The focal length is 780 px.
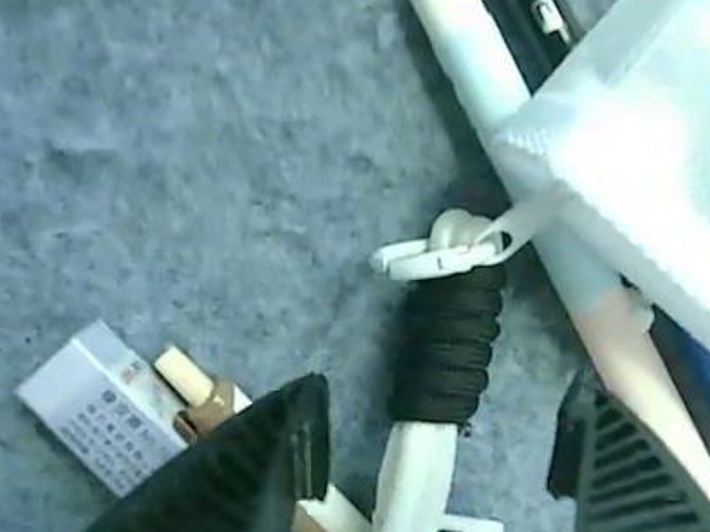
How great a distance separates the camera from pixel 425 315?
145 mm

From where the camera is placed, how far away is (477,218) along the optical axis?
0.484ft

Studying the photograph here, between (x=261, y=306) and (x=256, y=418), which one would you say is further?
(x=261, y=306)

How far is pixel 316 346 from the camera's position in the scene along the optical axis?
0.155 meters

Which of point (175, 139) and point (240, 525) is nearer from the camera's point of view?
point (240, 525)

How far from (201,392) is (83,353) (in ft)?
0.075

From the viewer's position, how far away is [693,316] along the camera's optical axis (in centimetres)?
14.1

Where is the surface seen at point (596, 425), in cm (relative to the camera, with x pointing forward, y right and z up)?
(11.3, 3.5, -2.3)

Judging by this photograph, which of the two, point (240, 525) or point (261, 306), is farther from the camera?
point (261, 306)

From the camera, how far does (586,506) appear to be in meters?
0.095

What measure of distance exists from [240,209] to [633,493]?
0.285 ft

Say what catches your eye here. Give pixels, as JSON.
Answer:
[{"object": "black-wrapped white zip cord", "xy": [448, 330]}]

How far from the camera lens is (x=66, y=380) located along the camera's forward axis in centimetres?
13.8

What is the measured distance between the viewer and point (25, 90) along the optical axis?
0.476 ft

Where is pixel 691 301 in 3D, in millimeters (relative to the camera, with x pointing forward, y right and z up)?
(139, 61, -6)

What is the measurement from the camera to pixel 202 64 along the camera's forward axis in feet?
0.477

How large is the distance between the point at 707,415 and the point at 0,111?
15.1cm

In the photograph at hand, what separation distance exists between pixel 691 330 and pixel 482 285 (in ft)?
0.131
